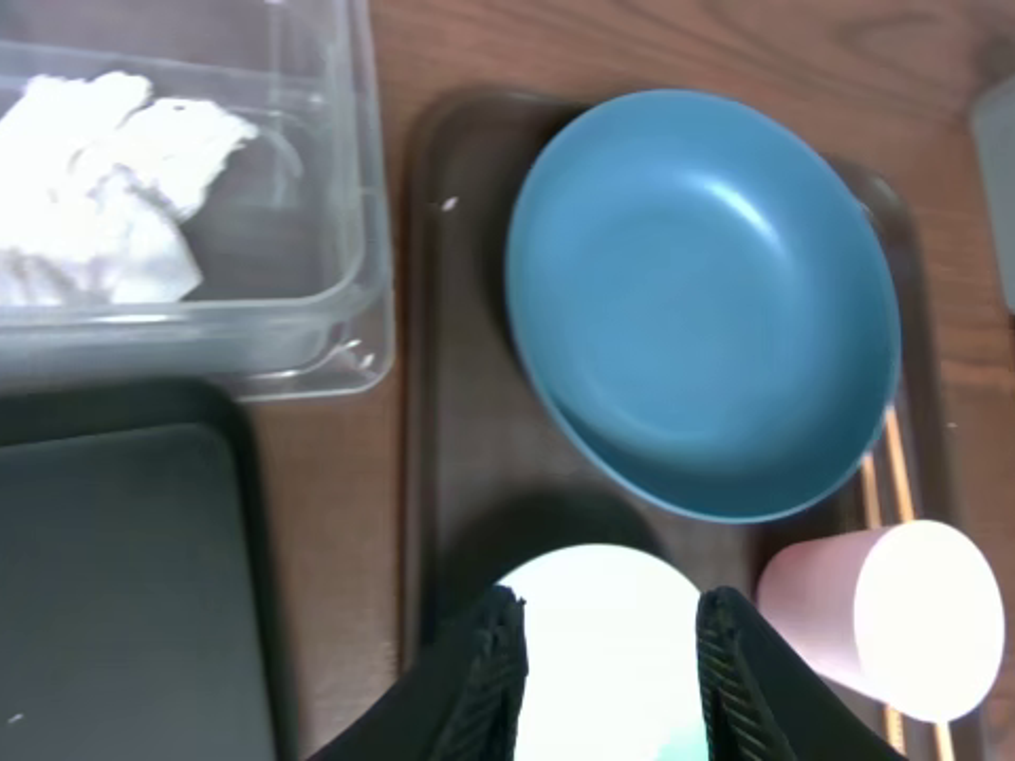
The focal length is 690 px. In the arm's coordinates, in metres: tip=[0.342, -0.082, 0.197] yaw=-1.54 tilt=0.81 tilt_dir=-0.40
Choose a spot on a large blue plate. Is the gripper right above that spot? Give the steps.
Large blue plate: pixel (703, 309)
Spot straight below the gripper: (399, 581)
Error right in the picture ≈ 0.141 m
Error up in the picture ≈ 0.138 m
Picture right, in the arm's axes = (cos(yaw), sin(yaw)) = (cos(-1.54), sin(-1.54)) = (0.031, -1.000)
Picture up, in the arm's axes = (-sin(yaw), cos(yaw)) = (1.000, 0.031)
Move = error right * picture right + error up * picture up = 0.141 * (0.031, -1.000) + 0.138 * (1.000, 0.031) = (0.142, -0.137) m
Goal = tip + move = (0.342, -0.082) + (0.142, -0.137) = (0.484, -0.219) m
Distance to move = sqrt(0.142^2 + (-0.137)^2) = 0.197 m
Lined up (within 0.02 m)? 0.197 >= 0.02, so no
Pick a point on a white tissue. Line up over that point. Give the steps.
White tissue: pixel (56, 212)
Spot straight below the gripper: (399, 581)
Error right in the picture ≈ -0.130 m
Error up in the picture ≈ 0.123 m
Picture right, in the arm's axes = (cos(yaw), sin(yaw)) = (cos(-1.54), sin(-1.54)) = (0.031, -1.000)
Picture up, in the arm's axes = (-sin(yaw), cos(yaw)) = (1.000, 0.031)
Move = error right * picture right + error up * picture up = -0.130 * (0.031, -1.000) + 0.123 * (1.000, 0.031) = (0.119, 0.134) m
Goal = tip + move = (0.342, -0.082) + (0.119, 0.134) = (0.461, 0.052) m
Distance to move = sqrt(0.119^2 + 0.134^2) = 0.179 m
Lined up already (within 0.02 m)? 0.179 >= 0.02, so no
